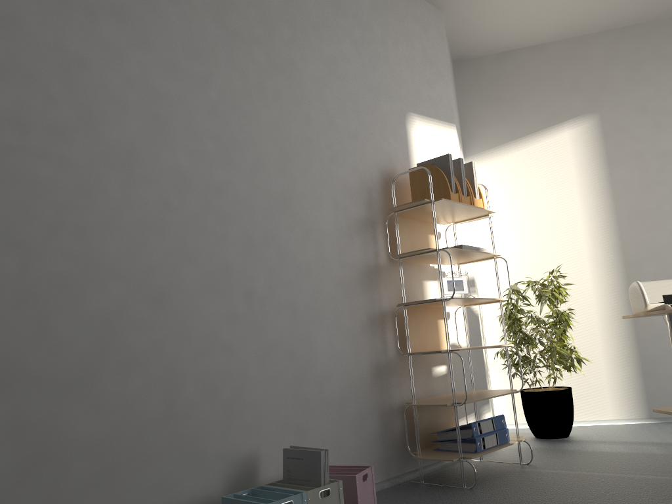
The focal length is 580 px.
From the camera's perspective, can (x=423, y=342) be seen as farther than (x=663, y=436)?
No

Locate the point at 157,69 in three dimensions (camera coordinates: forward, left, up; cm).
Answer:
(230, 71, 72)

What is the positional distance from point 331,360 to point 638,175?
302cm

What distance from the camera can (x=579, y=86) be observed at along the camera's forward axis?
4588mm

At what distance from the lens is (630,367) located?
4.20 m

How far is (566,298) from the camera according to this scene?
439cm

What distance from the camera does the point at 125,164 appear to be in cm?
213

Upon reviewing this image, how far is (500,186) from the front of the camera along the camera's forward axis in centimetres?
465

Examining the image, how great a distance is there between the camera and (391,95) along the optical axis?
349cm

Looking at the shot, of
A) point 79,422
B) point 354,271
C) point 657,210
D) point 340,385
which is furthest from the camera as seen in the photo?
point 657,210

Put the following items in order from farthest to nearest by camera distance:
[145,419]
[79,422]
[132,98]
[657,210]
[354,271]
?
1. [657,210]
2. [354,271]
3. [132,98]
4. [145,419]
5. [79,422]

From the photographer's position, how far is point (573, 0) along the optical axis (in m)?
4.15

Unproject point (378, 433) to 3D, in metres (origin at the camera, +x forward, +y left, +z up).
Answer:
(2.88, -0.21, -0.90)

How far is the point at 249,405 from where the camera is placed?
2.34 meters

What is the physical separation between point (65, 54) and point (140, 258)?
76 cm

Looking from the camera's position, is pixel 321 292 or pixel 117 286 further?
pixel 321 292

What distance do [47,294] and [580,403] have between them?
376 cm

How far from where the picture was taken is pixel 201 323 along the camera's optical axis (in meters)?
2.25

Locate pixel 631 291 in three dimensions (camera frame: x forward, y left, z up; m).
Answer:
(2.92, -1.48, -0.20)

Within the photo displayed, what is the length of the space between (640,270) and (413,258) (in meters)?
2.18

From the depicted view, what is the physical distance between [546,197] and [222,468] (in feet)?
11.0

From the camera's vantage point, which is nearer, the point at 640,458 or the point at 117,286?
the point at 117,286

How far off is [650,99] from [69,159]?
4191mm
